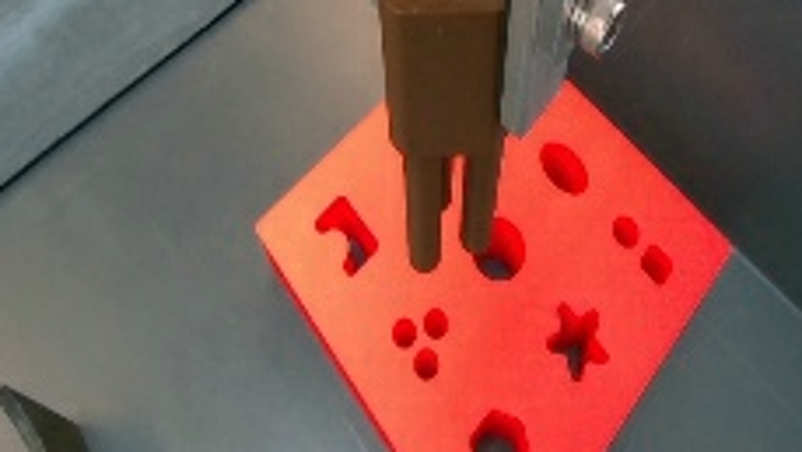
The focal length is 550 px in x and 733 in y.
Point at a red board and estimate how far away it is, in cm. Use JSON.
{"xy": [604, 261], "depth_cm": 35.8}
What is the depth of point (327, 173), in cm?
38.5
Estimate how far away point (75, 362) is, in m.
0.379
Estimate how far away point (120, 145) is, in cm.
45.1
